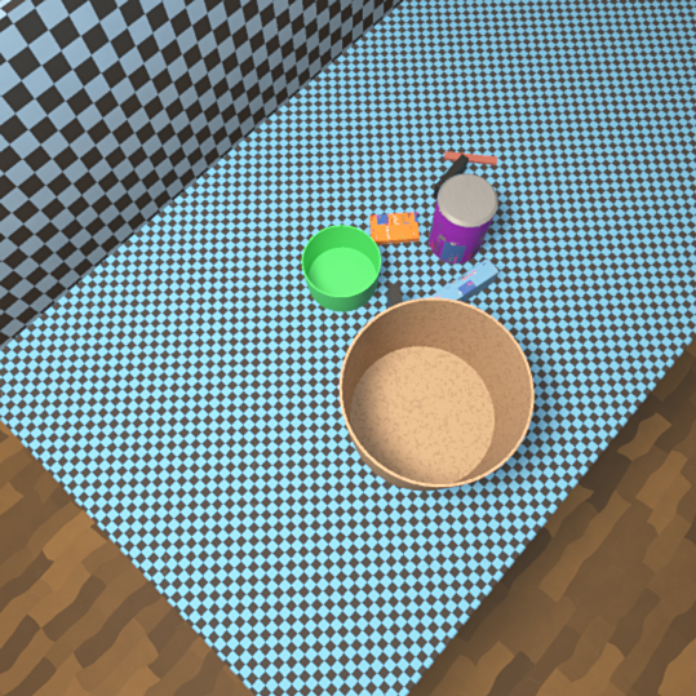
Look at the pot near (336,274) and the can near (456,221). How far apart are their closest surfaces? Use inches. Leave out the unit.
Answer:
3.1
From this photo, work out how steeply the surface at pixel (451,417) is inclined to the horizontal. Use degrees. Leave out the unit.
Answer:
0
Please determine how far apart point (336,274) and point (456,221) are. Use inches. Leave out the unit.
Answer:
7.2
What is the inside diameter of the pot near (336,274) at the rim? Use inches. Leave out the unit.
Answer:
3.9
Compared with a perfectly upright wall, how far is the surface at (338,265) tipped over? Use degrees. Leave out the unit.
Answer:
90
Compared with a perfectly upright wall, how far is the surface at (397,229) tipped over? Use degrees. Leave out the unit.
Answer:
90
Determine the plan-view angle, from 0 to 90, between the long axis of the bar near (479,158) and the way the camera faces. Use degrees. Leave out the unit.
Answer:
80
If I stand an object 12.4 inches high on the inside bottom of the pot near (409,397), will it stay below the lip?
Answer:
No.
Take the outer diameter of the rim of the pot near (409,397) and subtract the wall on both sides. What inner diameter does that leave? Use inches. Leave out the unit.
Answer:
7.7
